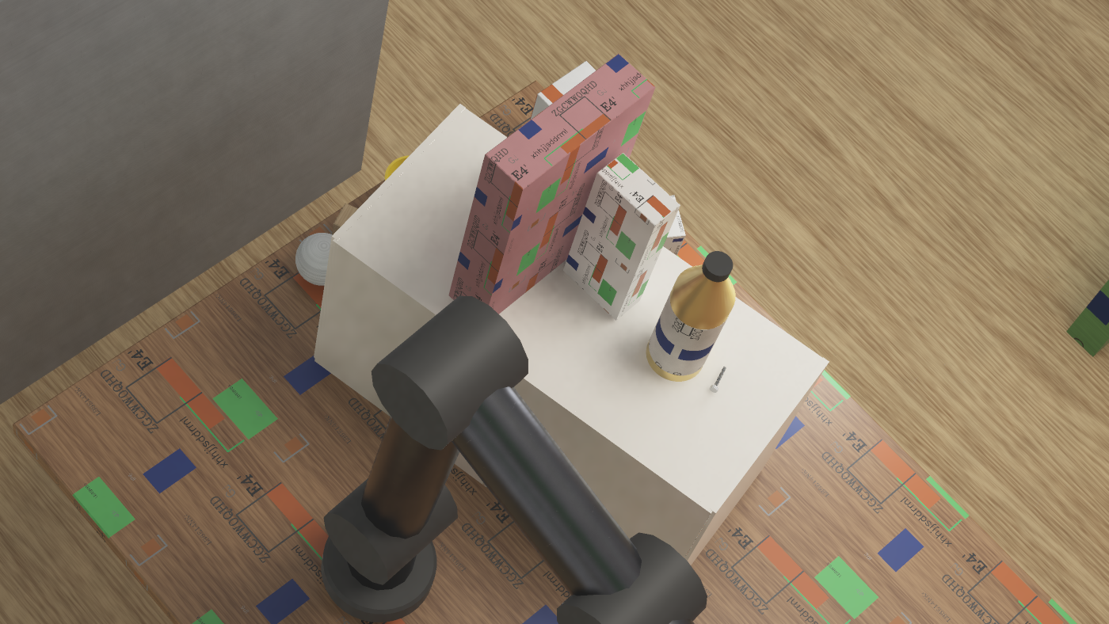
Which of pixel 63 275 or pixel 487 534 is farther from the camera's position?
pixel 63 275

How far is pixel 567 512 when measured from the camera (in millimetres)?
1937

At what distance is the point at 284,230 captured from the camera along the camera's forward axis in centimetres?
332.8

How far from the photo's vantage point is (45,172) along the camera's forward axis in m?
2.67

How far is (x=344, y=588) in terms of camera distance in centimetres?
235.4

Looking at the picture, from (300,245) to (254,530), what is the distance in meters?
0.37

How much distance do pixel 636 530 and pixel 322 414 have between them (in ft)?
1.42

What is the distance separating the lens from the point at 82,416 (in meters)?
2.44

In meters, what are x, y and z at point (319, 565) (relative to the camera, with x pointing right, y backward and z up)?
(-0.277, -2.400, -0.299)

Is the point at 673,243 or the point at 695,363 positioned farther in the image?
the point at 673,243

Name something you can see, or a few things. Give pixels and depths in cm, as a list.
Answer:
- bottle [692, 318]: 214.6 cm

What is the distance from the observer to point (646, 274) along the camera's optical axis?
2.24 metres

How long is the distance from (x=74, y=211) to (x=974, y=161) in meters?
1.65

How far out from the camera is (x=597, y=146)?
82.43 inches

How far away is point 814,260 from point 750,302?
2.699 ft

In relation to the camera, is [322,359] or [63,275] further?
[63,275]

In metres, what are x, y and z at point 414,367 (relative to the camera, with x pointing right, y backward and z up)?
(-0.129, -1.872, -0.051)

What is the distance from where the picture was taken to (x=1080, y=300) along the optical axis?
11.595ft
